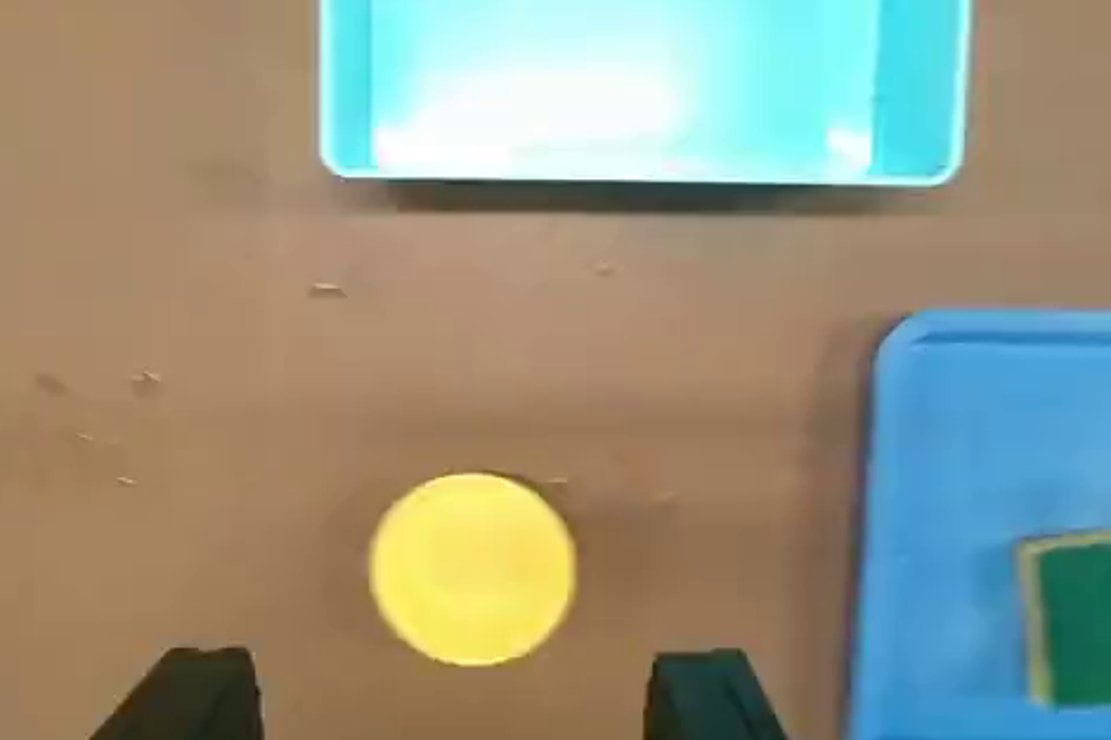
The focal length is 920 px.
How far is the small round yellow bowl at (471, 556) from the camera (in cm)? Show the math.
Physical span ≈ 12.2 cm
Edge pixels: (372, 569), (575, 569)
Span in pixels = 575 - 372 = 203 px
Distance = focal length · physical span / span in pixels = 920 · 12.2 / 203 = 55.3 cm
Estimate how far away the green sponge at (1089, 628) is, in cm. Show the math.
Physical span ≈ 10.6 cm
Edge pixels: (1081, 535), (1096, 705)
Span in pixels = √((1096 - 1081)² + (705 - 535)²) = 171 px
Distance = focal length · physical span / span in pixels = 920 · 10.6 / 171 = 57.0 cm
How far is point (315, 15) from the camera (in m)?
0.548
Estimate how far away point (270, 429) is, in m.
0.582
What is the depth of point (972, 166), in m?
0.555
